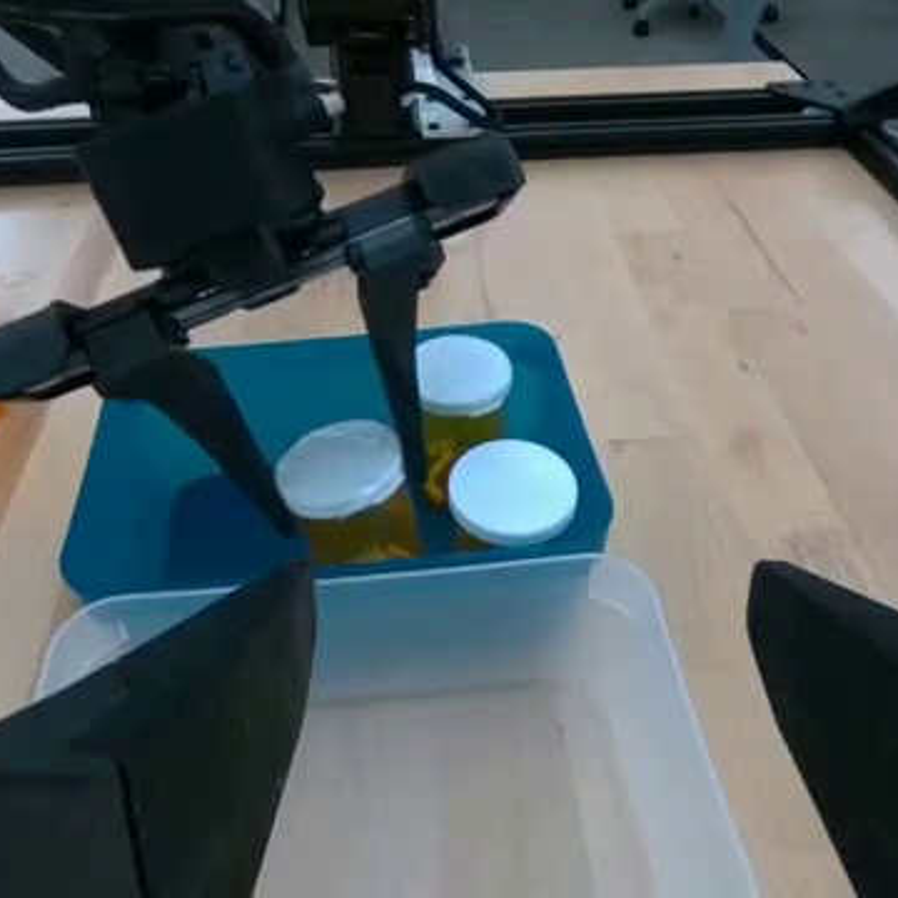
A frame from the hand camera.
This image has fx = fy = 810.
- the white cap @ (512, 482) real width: 1.7 in.
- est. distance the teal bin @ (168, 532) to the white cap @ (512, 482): 6.5 in.
